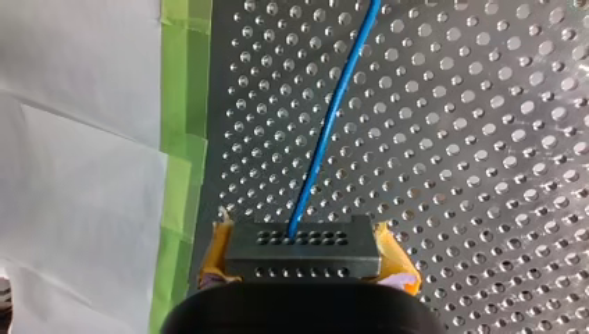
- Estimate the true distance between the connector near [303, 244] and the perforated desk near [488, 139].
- about 23.3 centimeters
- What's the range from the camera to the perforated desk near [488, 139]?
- about 30.6 centimeters
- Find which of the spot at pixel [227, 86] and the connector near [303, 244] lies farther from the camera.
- the spot at pixel [227, 86]
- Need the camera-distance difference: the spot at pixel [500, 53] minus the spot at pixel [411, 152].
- about -4.4 centimeters
